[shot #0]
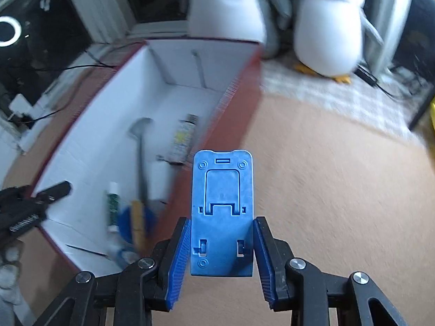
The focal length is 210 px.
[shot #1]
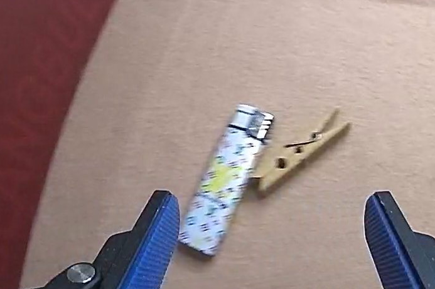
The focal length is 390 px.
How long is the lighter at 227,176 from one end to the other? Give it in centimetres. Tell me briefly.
Probably 8.3 centimeters.
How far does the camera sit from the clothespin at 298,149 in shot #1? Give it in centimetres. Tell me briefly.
About 19.6 centimeters.
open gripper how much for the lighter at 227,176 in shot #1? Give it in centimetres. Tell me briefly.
Maybe 2.4 centimeters.
